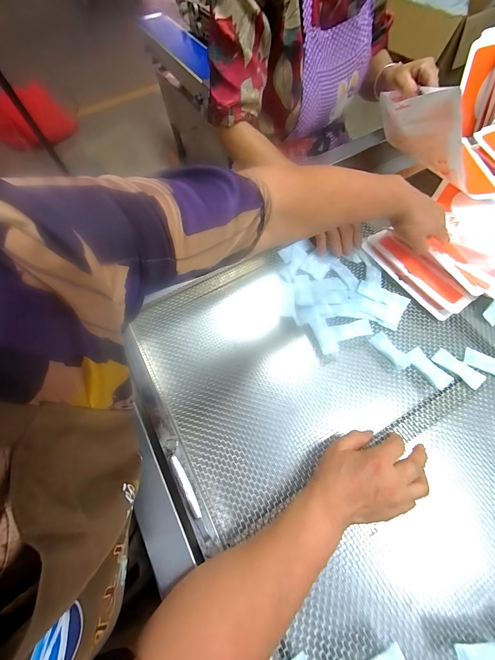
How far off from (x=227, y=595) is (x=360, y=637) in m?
0.168

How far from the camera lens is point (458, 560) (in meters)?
0.320

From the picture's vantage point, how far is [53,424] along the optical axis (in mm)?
196

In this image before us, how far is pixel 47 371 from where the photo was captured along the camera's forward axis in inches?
6.62

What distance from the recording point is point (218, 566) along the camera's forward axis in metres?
0.275

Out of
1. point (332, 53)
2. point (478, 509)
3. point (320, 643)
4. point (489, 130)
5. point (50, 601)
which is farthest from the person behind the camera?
point (489, 130)

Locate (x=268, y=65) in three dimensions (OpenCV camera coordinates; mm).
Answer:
(40, -499, 497)

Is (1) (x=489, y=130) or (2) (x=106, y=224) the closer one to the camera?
(2) (x=106, y=224)

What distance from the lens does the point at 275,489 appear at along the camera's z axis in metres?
0.345

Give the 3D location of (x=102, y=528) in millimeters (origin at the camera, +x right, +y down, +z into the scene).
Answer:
(-105, 144, 191)

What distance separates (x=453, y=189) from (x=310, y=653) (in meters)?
0.780

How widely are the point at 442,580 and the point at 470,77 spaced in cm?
96.1

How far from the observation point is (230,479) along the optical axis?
352 millimetres

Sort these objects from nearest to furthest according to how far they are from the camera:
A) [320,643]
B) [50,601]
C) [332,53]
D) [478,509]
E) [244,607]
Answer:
[50,601]
[244,607]
[320,643]
[478,509]
[332,53]

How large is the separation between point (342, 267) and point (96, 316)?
435 millimetres

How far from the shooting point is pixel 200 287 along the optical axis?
0.491 m

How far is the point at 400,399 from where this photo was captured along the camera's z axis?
398mm

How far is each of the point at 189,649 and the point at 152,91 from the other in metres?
2.815

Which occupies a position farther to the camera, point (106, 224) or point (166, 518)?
point (166, 518)

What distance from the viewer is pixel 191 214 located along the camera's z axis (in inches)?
8.96

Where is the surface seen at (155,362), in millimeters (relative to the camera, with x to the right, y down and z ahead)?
(-148, 53, 427)

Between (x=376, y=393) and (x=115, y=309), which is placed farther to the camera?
(x=376, y=393)

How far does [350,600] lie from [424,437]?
0.218 meters
